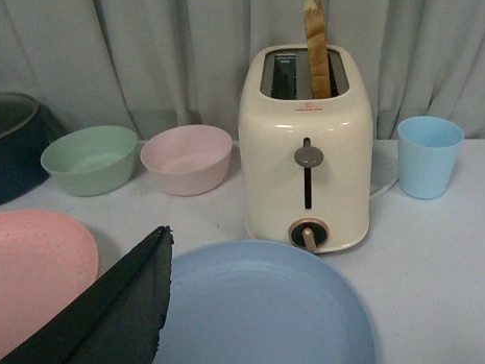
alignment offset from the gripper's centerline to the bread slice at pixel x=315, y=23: 14 millimetres right, 37 millimetres down
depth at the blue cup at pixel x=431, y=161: 473 millimetres
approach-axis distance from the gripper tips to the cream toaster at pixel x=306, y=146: 223 millimetres
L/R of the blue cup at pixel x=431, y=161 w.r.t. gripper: right
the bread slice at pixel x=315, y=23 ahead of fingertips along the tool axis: 326 millimetres
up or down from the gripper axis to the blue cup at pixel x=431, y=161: down
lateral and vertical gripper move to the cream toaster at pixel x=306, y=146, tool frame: 3 millimetres right, 114 millimetres down
